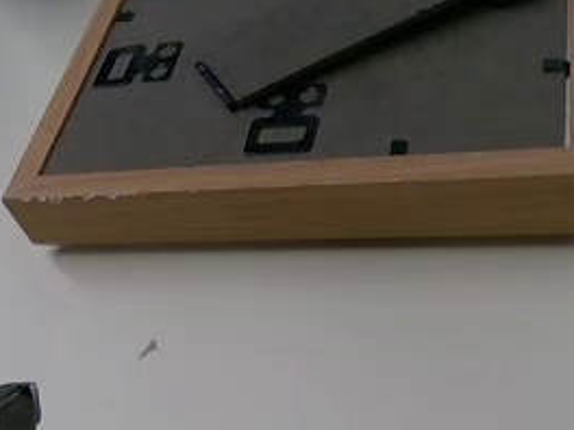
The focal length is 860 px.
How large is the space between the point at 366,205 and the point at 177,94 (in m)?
0.08

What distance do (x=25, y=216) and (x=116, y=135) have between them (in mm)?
37

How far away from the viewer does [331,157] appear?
0.23m

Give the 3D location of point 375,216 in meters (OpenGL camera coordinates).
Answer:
(0.023, -0.001, -0.226)

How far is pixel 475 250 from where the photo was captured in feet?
0.73

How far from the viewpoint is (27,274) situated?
10.36 inches

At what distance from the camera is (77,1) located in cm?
36.7

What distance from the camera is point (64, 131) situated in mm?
276

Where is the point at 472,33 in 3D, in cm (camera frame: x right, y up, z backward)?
(5.2, 5.0, -25.1)

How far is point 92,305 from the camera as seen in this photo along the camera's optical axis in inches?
9.71

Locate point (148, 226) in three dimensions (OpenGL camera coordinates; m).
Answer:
(-0.040, -0.004, -0.249)

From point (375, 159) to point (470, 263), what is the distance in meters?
0.04

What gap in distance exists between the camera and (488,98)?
232 mm

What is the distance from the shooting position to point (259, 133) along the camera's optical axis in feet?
0.81

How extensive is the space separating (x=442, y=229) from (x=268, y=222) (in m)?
0.05

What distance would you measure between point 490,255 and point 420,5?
0.08 metres

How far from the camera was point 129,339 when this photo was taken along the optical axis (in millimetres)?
234
